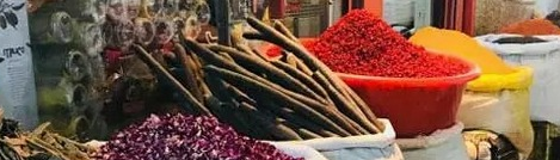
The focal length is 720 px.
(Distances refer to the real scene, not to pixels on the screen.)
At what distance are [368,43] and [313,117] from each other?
400 millimetres

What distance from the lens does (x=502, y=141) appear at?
2.22 m

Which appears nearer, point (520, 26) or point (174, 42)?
point (174, 42)

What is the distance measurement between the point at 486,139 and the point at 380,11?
760 mm

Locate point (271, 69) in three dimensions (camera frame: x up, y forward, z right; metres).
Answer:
(0.02, 1.47, -0.02)

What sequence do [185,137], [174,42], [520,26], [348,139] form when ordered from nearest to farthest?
[185,137] → [348,139] → [174,42] → [520,26]

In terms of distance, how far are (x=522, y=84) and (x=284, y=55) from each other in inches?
37.1

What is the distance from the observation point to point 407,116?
65.6 inches

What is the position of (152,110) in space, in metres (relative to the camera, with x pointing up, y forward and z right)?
(-0.07, 1.61, -0.28)

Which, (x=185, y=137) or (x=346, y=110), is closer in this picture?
(x=185, y=137)

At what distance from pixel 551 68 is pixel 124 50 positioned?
162cm

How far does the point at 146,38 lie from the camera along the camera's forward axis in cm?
160

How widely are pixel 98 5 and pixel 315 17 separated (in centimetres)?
112

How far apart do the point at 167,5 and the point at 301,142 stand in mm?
556

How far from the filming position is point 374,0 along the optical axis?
2.61m

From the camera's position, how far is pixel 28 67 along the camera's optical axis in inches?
52.6

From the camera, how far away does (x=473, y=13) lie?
3.27m

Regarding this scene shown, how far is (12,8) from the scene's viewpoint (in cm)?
130

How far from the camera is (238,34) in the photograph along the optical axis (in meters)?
1.67

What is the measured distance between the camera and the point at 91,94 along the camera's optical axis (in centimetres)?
147

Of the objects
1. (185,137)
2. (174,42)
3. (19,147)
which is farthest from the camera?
(174,42)

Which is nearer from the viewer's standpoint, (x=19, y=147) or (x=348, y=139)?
(x=19, y=147)

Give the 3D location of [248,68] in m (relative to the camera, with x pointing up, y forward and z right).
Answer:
(0.02, 1.49, -0.06)
